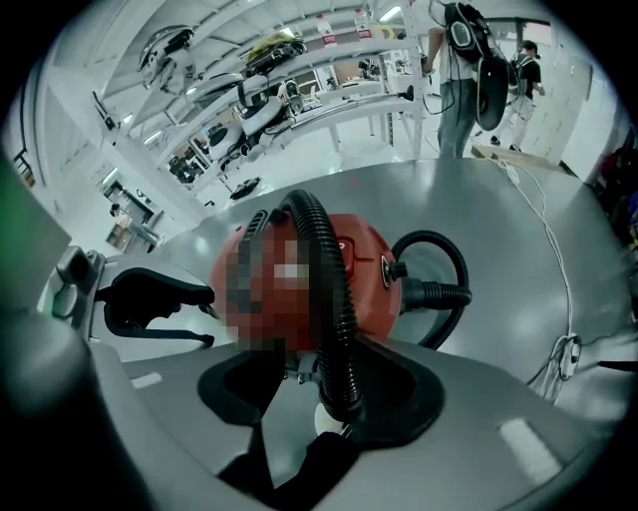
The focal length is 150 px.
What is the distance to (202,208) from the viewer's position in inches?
52.96

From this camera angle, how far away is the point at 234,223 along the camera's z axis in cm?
109.0

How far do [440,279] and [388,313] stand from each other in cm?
48.5

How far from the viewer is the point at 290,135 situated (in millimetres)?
763

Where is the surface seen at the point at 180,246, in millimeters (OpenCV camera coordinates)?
(-1527, -152, 1346)

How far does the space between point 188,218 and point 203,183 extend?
45.2 centimetres

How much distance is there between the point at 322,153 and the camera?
1.503m

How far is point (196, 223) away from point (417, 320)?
1.940 m

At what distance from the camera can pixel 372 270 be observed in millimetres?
158

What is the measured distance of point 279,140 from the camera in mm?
785

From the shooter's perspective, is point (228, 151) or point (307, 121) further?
point (228, 151)

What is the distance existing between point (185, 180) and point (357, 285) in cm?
536.4

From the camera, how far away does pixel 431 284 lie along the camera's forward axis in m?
0.250

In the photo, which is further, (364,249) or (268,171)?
(268,171)

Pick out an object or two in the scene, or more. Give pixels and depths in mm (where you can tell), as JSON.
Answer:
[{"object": "round red vacuum cleaner", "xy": [369, 268], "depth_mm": 158}, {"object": "black ribbed vacuum hose", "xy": [324, 279]}]

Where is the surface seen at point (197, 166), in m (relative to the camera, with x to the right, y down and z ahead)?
(-3.723, -2.909, 3.522)

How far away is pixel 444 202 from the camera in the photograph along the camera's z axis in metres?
0.606

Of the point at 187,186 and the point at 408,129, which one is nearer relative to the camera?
the point at 408,129
